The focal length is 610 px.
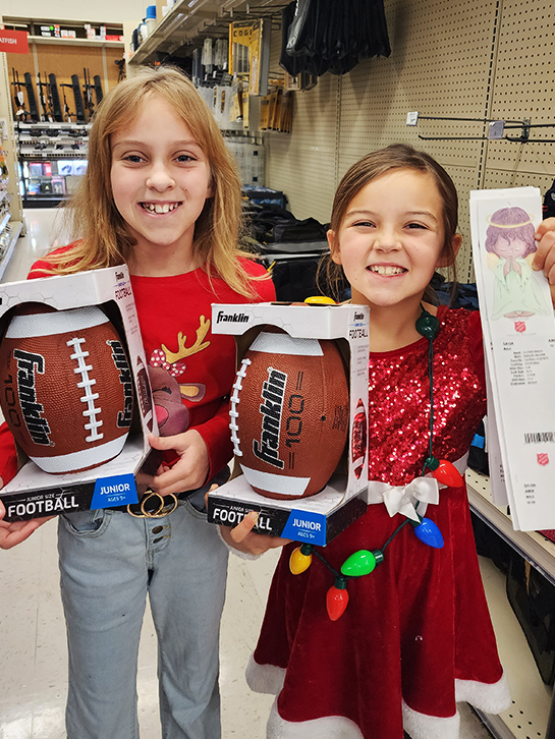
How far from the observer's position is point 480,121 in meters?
2.32

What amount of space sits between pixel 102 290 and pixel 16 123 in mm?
12264

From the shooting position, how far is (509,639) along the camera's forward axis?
1817 millimetres

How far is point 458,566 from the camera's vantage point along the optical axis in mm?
1073

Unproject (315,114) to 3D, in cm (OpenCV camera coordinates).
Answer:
(25, -169, 408)

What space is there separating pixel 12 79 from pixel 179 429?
1289 centimetres

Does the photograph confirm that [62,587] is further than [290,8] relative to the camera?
No

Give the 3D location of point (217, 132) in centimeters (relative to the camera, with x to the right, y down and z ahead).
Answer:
(-10, -41, 106)

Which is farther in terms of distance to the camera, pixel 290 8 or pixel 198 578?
pixel 290 8

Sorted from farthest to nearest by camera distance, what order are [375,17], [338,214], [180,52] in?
[180,52], [375,17], [338,214]

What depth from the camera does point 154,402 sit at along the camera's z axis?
102 centimetres

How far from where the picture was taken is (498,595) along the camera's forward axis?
199 centimetres

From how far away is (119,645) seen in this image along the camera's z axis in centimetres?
109

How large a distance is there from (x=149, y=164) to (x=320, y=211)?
11.3 ft

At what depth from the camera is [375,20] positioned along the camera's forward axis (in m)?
2.84

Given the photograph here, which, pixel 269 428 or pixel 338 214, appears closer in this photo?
pixel 269 428

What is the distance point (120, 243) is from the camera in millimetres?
1072

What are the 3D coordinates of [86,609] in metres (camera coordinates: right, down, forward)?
(-0.33, 0.41, 1.06)

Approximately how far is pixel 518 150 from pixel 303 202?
8.24 ft

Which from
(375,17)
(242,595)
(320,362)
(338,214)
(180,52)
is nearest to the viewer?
(320,362)

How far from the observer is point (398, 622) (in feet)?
3.32

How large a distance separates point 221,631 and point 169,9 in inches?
163

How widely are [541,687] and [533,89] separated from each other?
6.15ft
